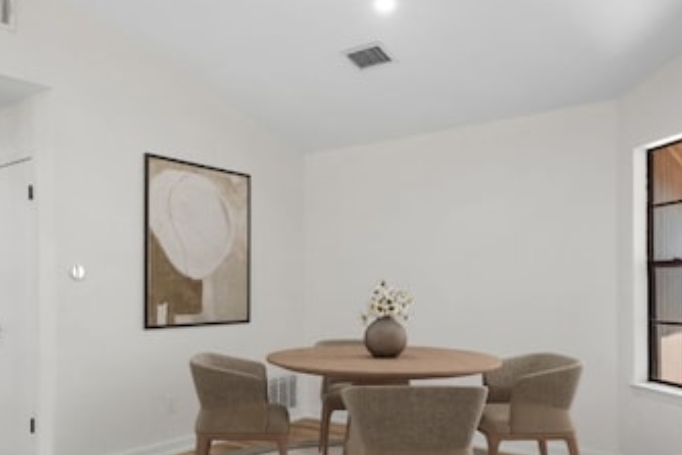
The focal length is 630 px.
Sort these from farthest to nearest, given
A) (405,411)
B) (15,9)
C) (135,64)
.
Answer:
(135,64) > (15,9) > (405,411)

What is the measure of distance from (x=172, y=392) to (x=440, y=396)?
8.51ft

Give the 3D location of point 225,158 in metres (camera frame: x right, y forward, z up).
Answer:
(-0.91, 4.94, 0.53)

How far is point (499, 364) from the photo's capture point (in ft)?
10.4

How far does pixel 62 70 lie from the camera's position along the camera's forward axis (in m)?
3.84

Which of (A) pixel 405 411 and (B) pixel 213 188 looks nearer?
(A) pixel 405 411

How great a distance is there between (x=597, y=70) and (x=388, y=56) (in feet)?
4.15

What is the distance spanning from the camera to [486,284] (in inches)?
184

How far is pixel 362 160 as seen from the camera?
5.42 meters

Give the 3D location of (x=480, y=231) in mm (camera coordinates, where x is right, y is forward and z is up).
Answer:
(1036, 4728, -42)

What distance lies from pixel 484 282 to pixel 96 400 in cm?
283

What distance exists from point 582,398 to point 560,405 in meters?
1.20

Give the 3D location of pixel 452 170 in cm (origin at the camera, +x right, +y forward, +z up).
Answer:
(85, 491, 43)

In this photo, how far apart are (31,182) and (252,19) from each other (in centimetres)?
175

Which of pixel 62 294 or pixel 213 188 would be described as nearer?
pixel 62 294

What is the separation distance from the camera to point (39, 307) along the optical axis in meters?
3.78

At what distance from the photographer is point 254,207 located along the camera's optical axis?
5.21 m

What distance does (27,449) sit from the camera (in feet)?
12.7

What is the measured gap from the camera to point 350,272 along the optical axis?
17.8ft

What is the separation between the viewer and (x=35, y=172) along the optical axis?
12.7 ft

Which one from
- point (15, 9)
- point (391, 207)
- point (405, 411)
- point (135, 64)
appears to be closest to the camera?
point (405, 411)

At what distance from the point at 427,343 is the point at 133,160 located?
8.45 feet

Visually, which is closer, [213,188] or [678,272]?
[678,272]
